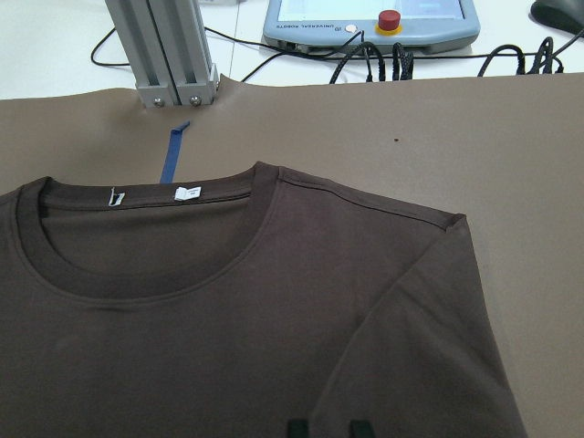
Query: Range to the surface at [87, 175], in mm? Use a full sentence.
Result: The surface at [87, 175] lies at roughly 342 mm from the camera.
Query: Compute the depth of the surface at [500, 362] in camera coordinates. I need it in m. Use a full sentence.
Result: The camera is separated from the surface at [500, 362] by 0.240 m.
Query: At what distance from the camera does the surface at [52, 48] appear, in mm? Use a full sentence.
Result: From the lens, the surface at [52, 48] is about 646 mm away.
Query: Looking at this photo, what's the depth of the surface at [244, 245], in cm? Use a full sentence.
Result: The distance from the camera to the surface at [244, 245] is 29.5 cm.
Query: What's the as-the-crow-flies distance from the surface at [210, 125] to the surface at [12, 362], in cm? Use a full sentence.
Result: The surface at [210, 125] and the surface at [12, 362] sit about 22.6 cm from each other.
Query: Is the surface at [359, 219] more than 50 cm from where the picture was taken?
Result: no
